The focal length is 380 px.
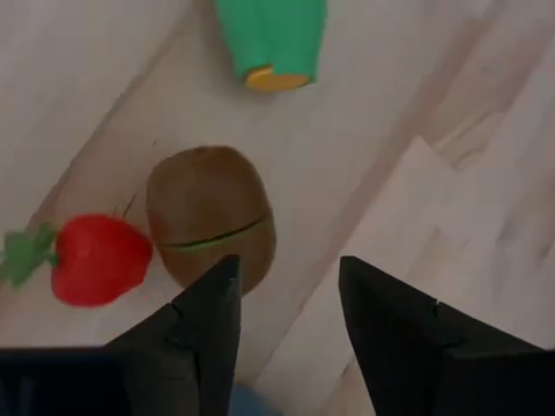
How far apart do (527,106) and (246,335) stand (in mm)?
227

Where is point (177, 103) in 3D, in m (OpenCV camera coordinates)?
(-0.047, -0.049, 0.173)

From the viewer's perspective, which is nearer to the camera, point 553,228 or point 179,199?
point 179,199

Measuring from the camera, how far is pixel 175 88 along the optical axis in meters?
0.17

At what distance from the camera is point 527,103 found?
0.25 meters

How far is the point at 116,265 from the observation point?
0.14 meters

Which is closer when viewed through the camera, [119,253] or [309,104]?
[119,253]

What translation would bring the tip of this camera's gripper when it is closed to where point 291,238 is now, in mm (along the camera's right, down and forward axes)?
(3, -4, 91)

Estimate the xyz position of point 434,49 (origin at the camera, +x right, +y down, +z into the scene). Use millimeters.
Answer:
(89, -91, 219)

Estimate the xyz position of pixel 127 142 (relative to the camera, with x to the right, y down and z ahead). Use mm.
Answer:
(-69, -30, 168)

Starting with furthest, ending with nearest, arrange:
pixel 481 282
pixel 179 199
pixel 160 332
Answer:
1. pixel 481 282
2. pixel 179 199
3. pixel 160 332

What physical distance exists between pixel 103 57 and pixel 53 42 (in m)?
0.02

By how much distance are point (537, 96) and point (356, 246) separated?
6.23 inches

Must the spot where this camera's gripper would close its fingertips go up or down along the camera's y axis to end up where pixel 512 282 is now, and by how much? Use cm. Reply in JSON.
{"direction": "down", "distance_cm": 3.1}

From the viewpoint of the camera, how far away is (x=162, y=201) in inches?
5.53

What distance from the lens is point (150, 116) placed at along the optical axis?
0.557ft

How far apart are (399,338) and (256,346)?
142 millimetres

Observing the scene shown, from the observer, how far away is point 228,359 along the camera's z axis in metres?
0.08

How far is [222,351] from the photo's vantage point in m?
0.08

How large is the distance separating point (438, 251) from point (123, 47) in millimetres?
208

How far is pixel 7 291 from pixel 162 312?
5.20 inches

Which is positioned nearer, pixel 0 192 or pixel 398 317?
pixel 398 317

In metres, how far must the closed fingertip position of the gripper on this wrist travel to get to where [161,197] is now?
0.06

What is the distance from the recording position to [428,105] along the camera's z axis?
0.727 feet

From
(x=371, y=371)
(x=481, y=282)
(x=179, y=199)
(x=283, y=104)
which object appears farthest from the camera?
(x=481, y=282)

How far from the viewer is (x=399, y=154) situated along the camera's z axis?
0.22 m

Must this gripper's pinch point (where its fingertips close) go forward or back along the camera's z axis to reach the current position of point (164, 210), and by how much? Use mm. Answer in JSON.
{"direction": "forward", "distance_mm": 30}
